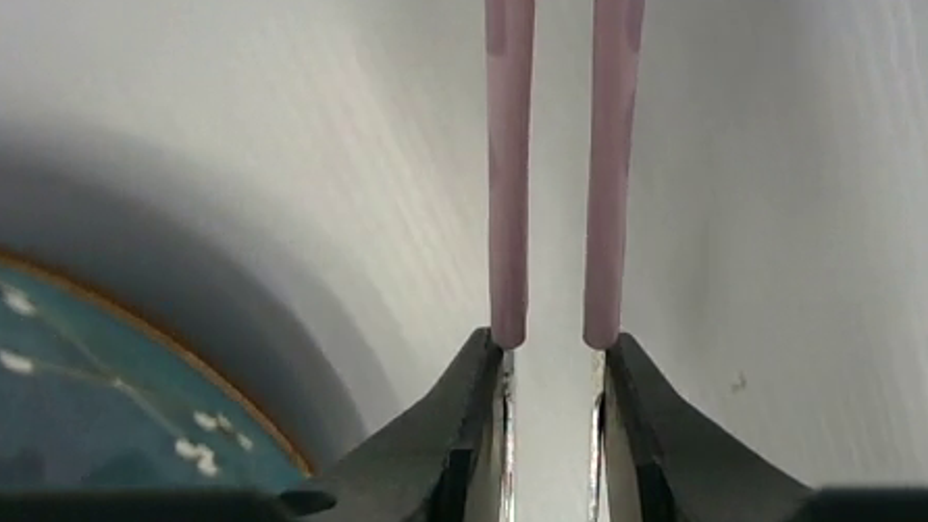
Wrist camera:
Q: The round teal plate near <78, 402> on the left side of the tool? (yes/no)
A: yes
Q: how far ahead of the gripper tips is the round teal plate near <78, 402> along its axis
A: The round teal plate near <78, 402> lies ahead of the gripper tips, along the gripper axis, by 35 mm.
